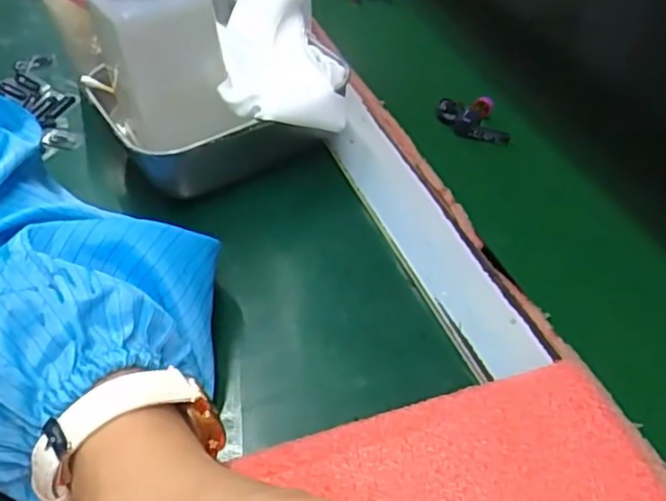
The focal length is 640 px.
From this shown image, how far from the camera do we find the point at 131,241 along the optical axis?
0.252 metres

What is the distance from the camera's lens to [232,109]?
0.338m

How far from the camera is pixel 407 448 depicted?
9.65 inches

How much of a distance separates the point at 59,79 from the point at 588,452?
15.98 inches

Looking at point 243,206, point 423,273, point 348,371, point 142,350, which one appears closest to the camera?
point 142,350

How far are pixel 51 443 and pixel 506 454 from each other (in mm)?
161

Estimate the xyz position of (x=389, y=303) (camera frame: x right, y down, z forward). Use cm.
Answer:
(2.7, 2.5, 30.7)

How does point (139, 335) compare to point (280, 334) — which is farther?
point (280, 334)

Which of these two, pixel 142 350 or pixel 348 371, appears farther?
pixel 348 371

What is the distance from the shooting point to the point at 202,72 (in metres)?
0.338

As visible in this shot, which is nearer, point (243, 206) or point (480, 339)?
point (480, 339)

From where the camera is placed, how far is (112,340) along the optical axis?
223 millimetres

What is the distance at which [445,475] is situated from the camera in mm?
237

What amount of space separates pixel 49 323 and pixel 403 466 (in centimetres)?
13.8

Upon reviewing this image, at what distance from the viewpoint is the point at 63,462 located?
196 mm

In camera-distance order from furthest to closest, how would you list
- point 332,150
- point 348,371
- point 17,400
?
point 332,150 > point 348,371 > point 17,400

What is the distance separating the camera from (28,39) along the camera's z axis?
1.583ft

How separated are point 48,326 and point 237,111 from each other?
0.164 meters

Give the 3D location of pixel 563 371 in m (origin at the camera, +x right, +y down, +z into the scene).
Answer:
(0.097, 0.051, 0.266)

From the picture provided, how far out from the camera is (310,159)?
376 millimetres

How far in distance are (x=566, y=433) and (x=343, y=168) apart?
195mm

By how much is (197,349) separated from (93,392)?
58 millimetres

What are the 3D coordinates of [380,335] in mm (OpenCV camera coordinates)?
(22, 39, 295)
